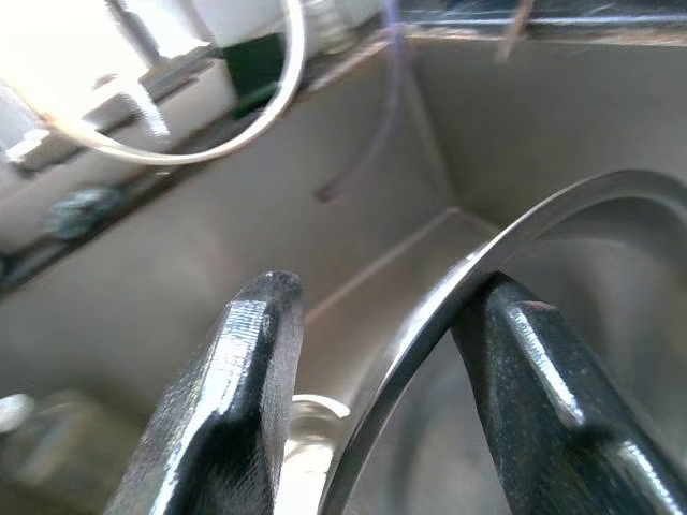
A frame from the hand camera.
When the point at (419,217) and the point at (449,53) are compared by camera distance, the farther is the point at (419,217).
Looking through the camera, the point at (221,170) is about 39.9 cm away.
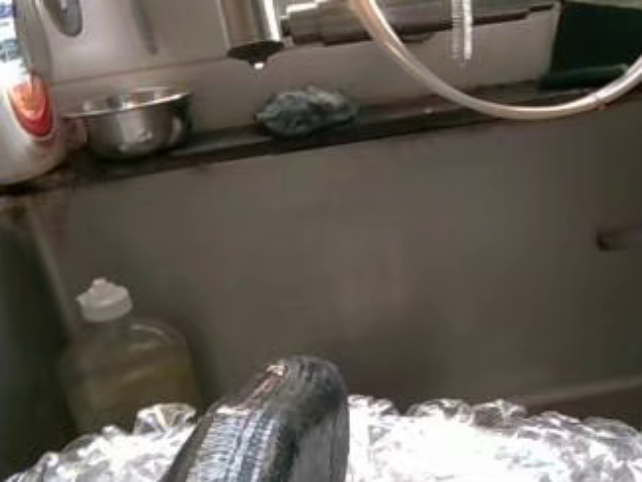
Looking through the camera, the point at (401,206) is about 54.4 cm away.
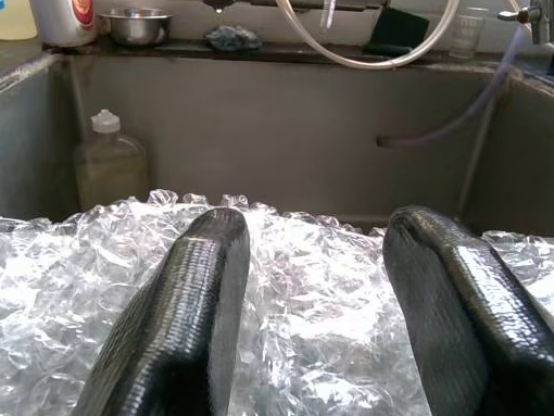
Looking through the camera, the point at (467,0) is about 54.2 cm away.
